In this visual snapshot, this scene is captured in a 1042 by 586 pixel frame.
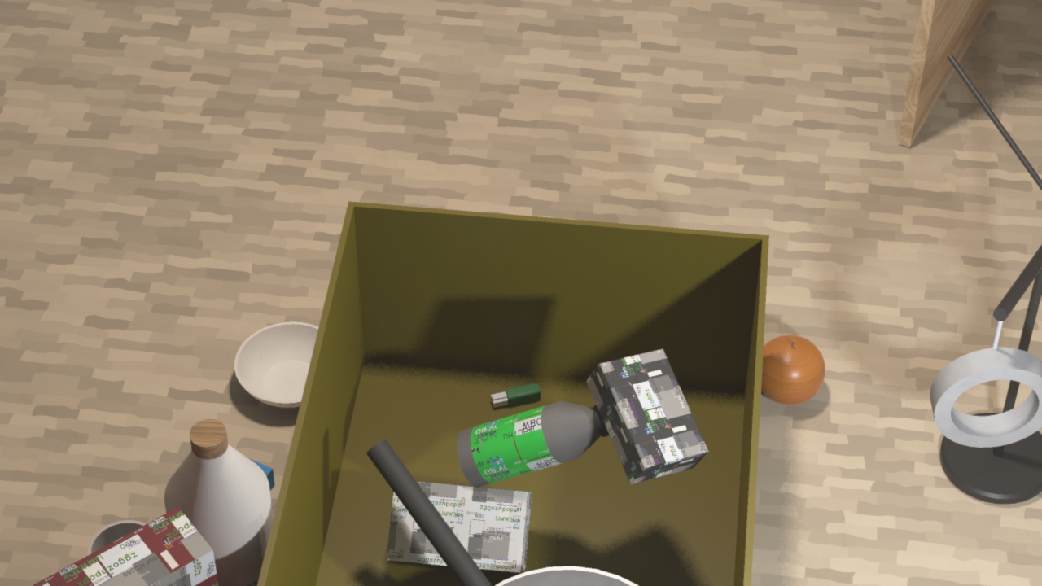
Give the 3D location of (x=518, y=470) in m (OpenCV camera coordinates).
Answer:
(-0.003, 0.160, 2.054)

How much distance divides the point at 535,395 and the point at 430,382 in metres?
0.109

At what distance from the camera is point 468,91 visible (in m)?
2.601

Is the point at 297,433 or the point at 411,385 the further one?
the point at 411,385

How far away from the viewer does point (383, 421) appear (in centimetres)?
225.3

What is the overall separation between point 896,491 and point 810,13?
727 millimetres

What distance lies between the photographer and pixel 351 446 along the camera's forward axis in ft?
7.318

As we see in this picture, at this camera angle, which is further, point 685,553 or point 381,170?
point 381,170

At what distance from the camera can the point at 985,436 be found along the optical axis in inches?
78.21

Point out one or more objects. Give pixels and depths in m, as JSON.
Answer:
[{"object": "bottle", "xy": [224, 503], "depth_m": 1.859}]

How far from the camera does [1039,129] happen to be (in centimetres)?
256.0

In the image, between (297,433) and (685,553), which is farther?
(685,553)

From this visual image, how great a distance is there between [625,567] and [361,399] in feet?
1.089

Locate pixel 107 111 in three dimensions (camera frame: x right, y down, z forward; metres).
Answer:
(-0.470, -0.206, 2.574)

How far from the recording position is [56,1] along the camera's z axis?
271.1 cm

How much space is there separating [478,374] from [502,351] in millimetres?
39

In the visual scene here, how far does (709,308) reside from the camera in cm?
220.0

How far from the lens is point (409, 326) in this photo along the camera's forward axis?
2267mm
